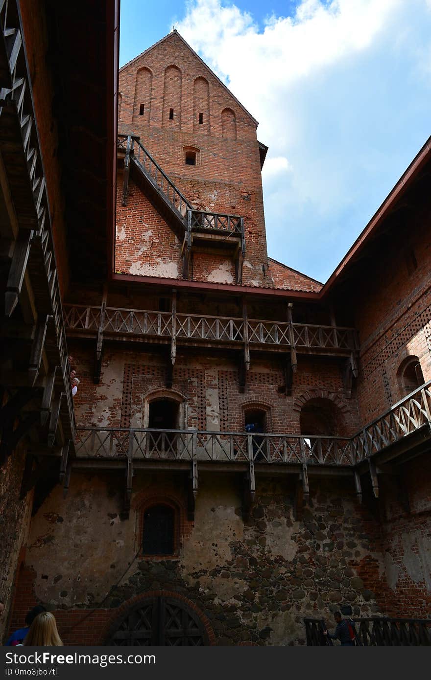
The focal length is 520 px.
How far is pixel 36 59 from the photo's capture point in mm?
8875

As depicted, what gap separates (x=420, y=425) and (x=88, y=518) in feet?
24.9

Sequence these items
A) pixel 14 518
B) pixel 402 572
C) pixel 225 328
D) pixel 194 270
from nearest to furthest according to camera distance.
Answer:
pixel 14 518
pixel 402 572
pixel 225 328
pixel 194 270

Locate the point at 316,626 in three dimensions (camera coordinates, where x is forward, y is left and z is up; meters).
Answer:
(11.28, -2.18, -6.19)

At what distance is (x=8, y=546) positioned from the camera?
31.6 feet

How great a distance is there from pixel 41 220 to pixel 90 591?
862cm

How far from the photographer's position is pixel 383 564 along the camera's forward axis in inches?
501

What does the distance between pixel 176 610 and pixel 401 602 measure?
5117mm

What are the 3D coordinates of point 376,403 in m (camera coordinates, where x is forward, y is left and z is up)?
(13.78, -4.24, -1.67)

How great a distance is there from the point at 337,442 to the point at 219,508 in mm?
3882

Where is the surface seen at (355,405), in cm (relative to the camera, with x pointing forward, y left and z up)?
(1486, -397, -186)

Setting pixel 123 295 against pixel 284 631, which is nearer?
pixel 284 631

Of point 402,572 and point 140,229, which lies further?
point 140,229

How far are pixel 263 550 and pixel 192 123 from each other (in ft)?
55.2

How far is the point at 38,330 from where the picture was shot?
23.3 ft

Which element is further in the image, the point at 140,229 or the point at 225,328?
the point at 140,229

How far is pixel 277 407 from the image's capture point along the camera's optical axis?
14.5 meters

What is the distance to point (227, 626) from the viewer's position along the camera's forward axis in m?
11.5

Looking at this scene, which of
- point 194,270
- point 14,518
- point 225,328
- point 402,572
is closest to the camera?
point 14,518

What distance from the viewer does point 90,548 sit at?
1169cm

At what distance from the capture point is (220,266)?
17.5 metres

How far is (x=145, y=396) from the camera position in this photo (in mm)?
13883

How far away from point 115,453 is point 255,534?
392 centimetres
